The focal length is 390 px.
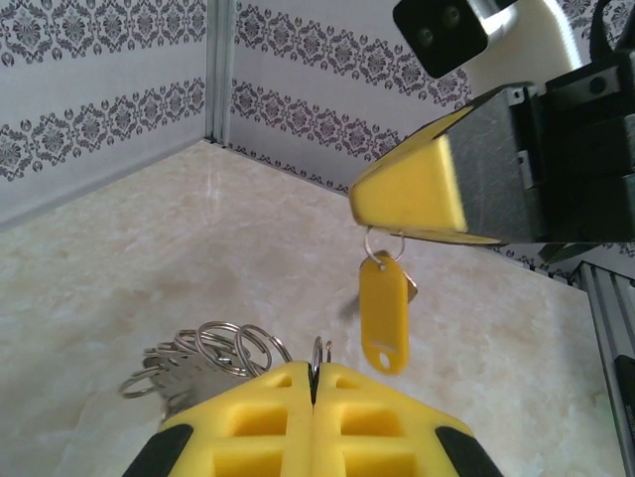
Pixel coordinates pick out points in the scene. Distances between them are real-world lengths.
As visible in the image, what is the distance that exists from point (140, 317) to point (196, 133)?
1.625 ft

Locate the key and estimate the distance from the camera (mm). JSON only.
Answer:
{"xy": [384, 313], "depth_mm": 157}

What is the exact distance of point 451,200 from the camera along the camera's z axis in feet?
0.445

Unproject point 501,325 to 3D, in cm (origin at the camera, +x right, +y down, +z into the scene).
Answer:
(24.0, 10.5, 48.8)

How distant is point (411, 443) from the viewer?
0.060 meters

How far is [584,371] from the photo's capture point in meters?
0.450

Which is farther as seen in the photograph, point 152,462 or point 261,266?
point 261,266

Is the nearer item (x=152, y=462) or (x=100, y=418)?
(x=152, y=462)

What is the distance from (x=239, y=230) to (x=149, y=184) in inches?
6.92

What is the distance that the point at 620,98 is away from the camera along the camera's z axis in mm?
136

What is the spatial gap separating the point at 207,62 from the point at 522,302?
0.675 meters

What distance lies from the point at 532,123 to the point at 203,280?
38.5cm

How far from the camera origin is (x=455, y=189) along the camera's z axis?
0.136 m

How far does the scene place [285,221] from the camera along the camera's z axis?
0.589m

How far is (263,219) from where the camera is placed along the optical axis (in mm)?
583

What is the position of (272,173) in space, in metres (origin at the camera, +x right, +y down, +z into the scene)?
(-0.069, -0.123, 0.703)

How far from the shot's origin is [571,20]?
1.658 feet

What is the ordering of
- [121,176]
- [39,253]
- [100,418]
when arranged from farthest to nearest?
[121,176]
[39,253]
[100,418]
